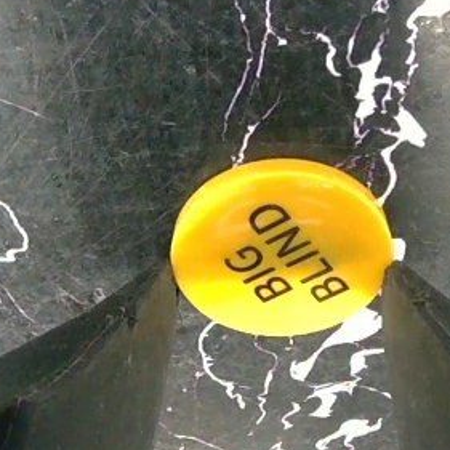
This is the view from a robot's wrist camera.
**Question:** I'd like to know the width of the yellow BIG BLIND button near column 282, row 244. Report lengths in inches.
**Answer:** The real-world width of the yellow BIG BLIND button near column 282, row 244 is close to 1.9 in.

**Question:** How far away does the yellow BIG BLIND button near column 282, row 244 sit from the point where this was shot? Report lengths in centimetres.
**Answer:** From the lens, the yellow BIG BLIND button near column 282, row 244 is about 13.6 cm away.

